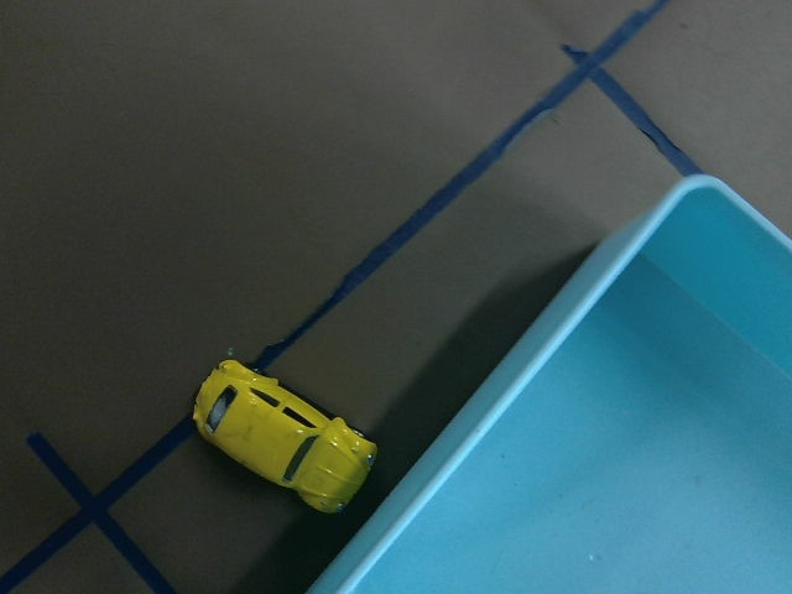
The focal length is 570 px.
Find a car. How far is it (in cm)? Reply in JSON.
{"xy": [303, 448], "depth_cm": 31.2}
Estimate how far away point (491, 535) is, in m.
0.333
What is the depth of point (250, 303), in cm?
34.4
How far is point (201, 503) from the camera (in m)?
0.341
